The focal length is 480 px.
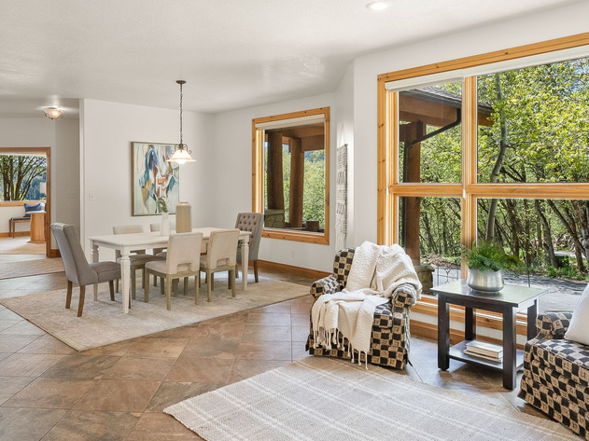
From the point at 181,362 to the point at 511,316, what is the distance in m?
2.29

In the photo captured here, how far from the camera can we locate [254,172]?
305 inches

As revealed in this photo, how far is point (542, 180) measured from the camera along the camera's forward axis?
3871 mm

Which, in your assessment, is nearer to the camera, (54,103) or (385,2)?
(385,2)

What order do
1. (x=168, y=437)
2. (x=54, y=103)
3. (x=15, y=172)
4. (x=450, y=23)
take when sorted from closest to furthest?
(x=168, y=437) → (x=450, y=23) → (x=54, y=103) → (x=15, y=172)

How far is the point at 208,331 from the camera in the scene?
4290mm

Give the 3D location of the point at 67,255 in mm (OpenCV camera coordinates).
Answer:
(-2259, 351, 4594)

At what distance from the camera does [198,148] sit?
26.9 ft

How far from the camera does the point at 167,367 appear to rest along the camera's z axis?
3.42 meters

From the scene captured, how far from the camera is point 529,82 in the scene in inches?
154

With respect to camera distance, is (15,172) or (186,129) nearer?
(186,129)

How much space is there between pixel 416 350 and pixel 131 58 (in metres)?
3.78

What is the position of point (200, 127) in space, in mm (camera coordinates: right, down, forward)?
(-1664, -1638, 8230)

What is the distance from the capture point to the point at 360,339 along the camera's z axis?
356 cm

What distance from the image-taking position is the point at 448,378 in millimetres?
3460

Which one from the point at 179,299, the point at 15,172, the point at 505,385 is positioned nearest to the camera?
the point at 505,385

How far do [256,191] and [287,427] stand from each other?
537cm

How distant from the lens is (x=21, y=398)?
112 inches

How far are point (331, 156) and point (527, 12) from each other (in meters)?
3.42

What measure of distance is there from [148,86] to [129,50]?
5.20 feet

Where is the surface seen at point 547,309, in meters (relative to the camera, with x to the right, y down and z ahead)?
(1.88, 0.66, 3.81)

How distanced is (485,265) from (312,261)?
3847 millimetres

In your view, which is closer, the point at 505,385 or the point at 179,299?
the point at 505,385
